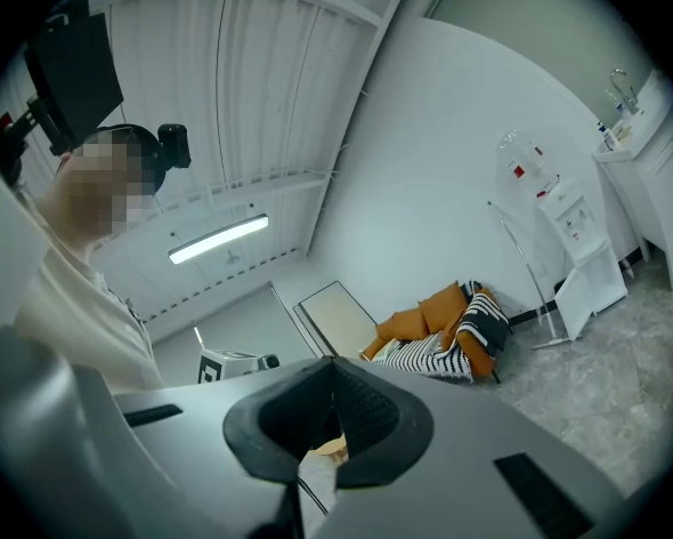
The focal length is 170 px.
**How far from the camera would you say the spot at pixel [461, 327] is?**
about 99 cm

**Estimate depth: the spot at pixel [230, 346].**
about 266 cm

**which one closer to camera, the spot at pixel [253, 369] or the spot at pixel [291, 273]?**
the spot at pixel [253, 369]

